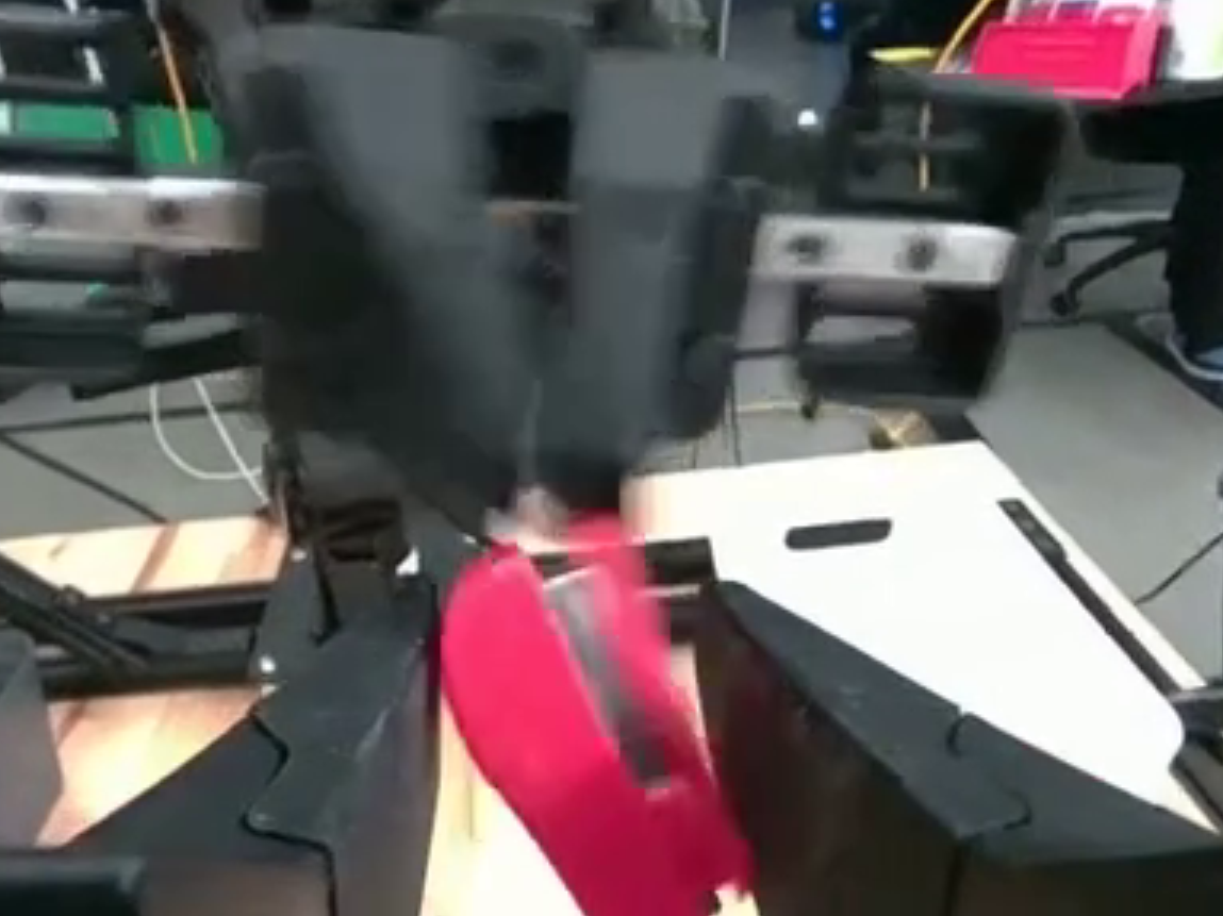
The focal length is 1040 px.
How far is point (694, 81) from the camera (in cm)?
15.0
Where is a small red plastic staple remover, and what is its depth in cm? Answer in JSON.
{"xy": [554, 649], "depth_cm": 9.3}
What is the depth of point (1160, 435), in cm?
222.8
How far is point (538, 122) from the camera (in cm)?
16.6
